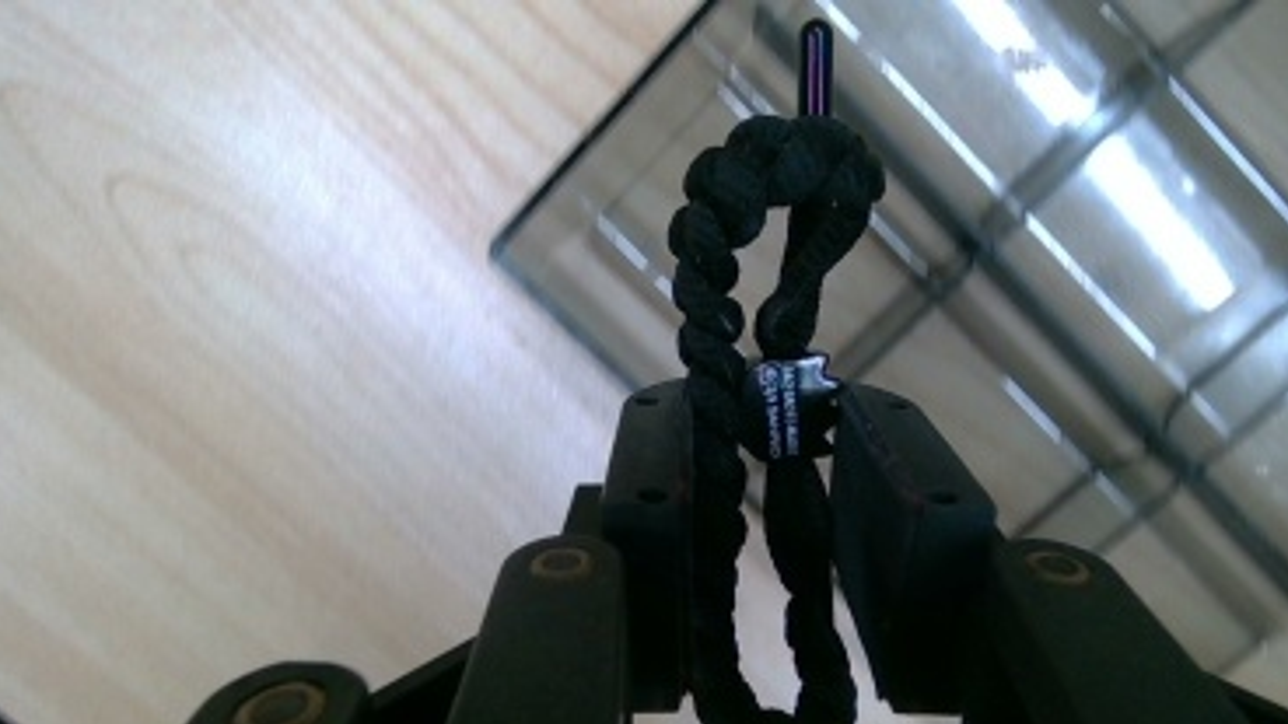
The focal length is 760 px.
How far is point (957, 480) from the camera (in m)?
0.08
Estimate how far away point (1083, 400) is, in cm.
16.7
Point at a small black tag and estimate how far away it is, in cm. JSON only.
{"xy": [789, 396], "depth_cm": 9.8}
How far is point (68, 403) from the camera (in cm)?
18.4
